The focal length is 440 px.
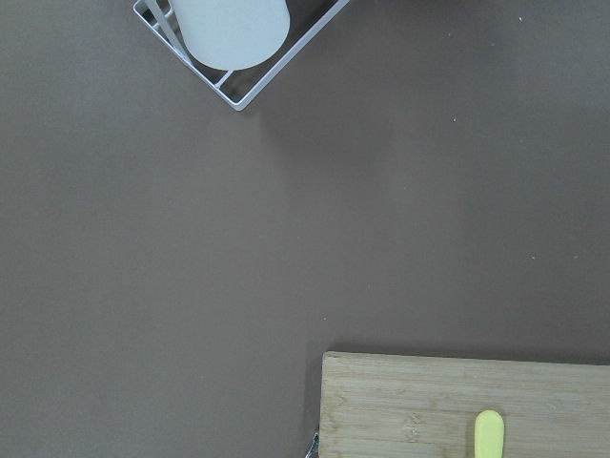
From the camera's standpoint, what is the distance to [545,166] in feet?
1.237

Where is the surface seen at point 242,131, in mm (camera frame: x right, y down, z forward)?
(-55, -87, 385)

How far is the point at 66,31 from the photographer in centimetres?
39.7

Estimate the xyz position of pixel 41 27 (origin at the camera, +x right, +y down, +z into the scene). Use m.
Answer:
(-0.238, -0.185, 0.398)

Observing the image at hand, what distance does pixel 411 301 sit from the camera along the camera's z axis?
369 mm

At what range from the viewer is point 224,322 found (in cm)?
37.1

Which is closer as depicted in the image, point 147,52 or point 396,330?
point 396,330

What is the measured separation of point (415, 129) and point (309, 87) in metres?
0.099

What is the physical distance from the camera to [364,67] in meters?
0.389

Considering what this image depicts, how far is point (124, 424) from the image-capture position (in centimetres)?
36.4

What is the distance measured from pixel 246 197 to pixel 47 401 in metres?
0.237

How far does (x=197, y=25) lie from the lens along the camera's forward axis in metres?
0.272

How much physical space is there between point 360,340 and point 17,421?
293 mm

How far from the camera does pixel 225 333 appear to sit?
0.370 m

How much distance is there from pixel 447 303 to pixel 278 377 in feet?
0.499

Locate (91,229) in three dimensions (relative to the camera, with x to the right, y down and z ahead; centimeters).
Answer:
(-18.3, -0.2, 38.0)

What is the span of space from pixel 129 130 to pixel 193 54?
4.66 inches

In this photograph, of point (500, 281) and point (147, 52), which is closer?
point (500, 281)

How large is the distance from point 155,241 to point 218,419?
15.6 centimetres

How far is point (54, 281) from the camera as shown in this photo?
0.377 m
